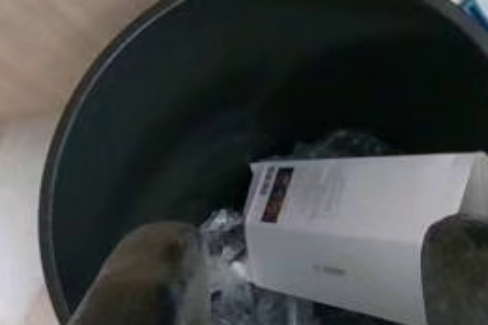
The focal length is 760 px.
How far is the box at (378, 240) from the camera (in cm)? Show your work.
True size ~ 11.5 cm
Opposite edges: (375, 157), (381, 317)
Apparent size = sqrt((381 - 375)**2 + (317 - 157)**2) = 160 px
Depth = focal length * true size / apparent size = 760 * 11.5 / 160 = 54.6 cm
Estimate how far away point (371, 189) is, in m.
0.532
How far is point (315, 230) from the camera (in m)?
0.572
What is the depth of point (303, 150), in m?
0.625
